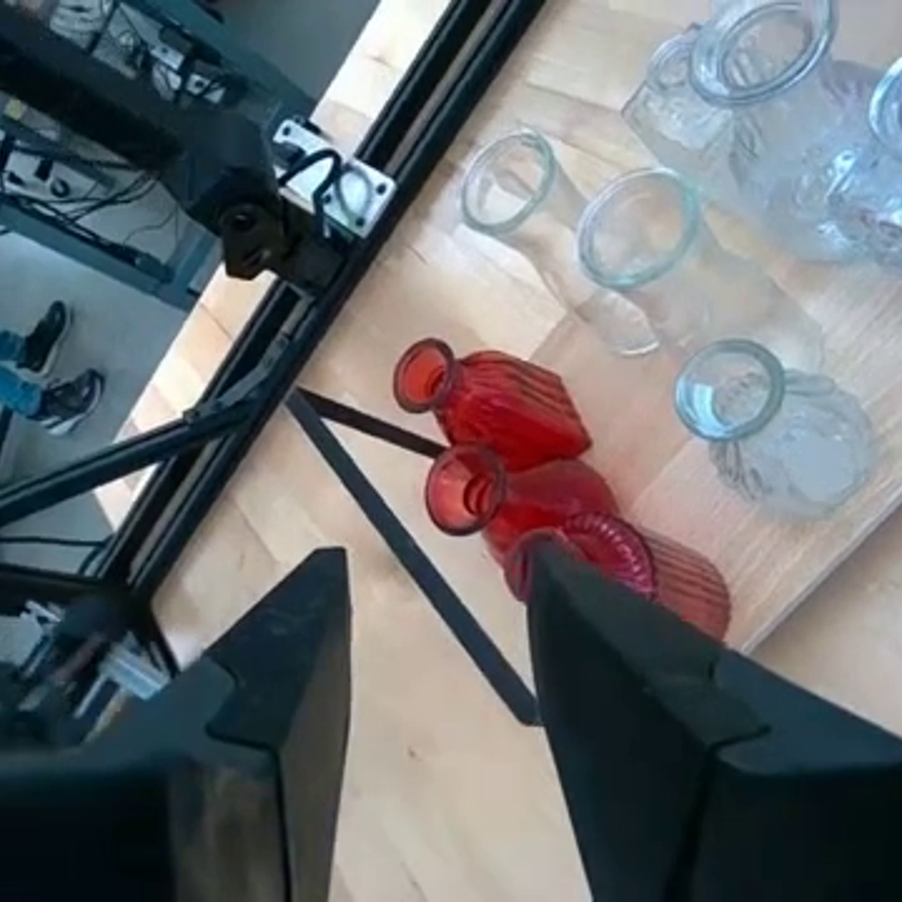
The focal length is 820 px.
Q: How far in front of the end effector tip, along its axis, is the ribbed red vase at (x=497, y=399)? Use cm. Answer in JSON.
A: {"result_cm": 29.4}
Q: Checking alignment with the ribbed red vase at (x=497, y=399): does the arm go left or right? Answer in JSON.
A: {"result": "right"}
